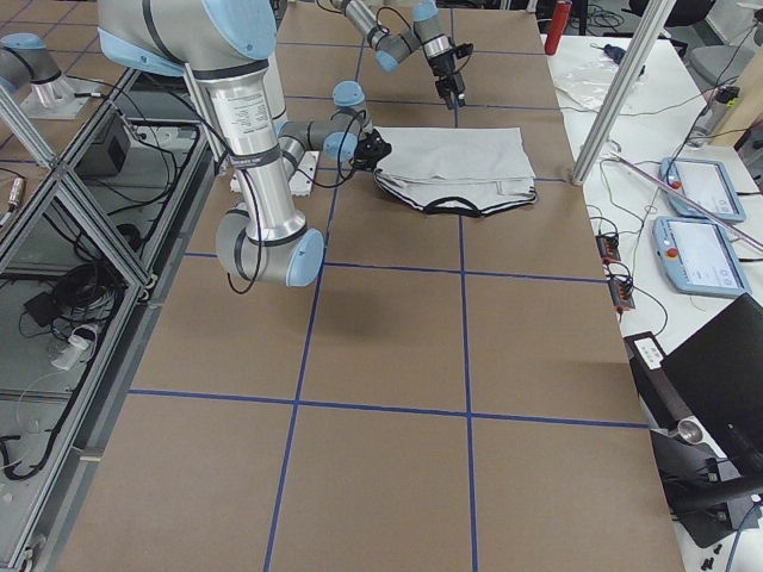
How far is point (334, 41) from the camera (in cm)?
196.5
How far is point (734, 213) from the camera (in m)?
1.463
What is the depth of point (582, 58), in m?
2.094
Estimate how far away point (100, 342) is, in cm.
187.0
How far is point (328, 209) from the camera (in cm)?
137.6
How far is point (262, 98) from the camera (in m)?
0.696
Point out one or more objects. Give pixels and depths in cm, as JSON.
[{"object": "aluminium frame post", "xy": [655, 19], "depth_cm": 101.3}, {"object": "red cylinder bottle", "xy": [559, 20], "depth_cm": 198.1}, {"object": "clear plastic sheet", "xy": [589, 80], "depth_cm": 197.2}, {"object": "black laptop", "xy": [718, 372], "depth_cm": 86.6}, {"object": "steel cup", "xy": [690, 429], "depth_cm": 105.5}]
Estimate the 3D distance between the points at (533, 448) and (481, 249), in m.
0.562
